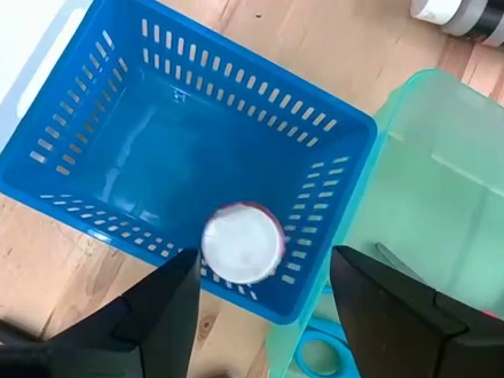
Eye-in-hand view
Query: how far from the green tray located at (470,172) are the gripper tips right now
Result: Roughly 21.5 cm
